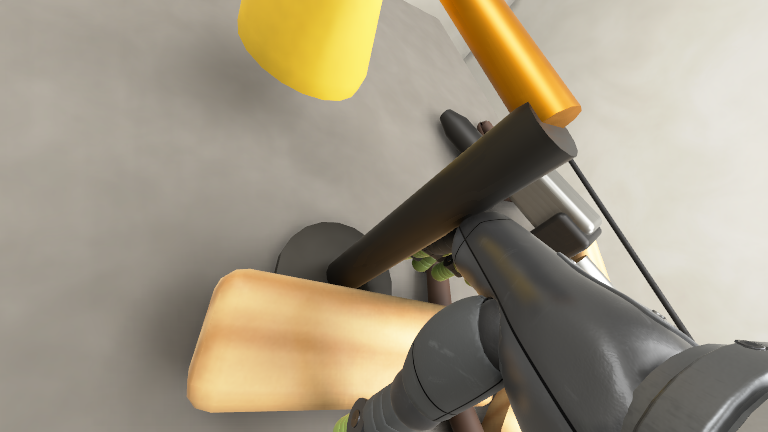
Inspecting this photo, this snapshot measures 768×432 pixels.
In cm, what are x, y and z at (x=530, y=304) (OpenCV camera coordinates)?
(3.9, 2.4, 7.9)

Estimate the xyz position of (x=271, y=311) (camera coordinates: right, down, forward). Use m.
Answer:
(-0.056, 0.047, 0.145)

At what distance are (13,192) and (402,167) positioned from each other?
12.01 inches

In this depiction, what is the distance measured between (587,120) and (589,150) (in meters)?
0.19

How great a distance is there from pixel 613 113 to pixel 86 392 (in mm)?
2377

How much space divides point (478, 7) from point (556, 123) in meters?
0.06

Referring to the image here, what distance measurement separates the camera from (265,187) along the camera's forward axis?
0.804 feet

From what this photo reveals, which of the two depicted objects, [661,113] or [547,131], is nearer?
[547,131]

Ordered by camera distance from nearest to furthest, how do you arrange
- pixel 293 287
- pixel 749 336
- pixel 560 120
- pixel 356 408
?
1. pixel 560 120
2. pixel 356 408
3. pixel 293 287
4. pixel 749 336

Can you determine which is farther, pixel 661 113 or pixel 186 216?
pixel 661 113

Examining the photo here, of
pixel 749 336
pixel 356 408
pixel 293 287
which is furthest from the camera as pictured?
pixel 749 336

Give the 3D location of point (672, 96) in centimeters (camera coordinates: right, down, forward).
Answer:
(157.1, -65.1, 159.8)

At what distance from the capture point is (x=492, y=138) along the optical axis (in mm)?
113

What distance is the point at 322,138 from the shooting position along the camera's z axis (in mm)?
309

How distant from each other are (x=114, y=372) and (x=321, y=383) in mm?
105

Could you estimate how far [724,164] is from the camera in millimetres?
1479

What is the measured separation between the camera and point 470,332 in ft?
0.29

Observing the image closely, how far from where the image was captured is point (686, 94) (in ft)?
5.11

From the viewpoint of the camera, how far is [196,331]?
0.17m

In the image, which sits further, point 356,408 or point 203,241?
point 203,241

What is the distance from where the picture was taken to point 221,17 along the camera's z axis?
1.018 ft

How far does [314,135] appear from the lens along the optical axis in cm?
30.4

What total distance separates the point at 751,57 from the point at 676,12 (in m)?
0.42
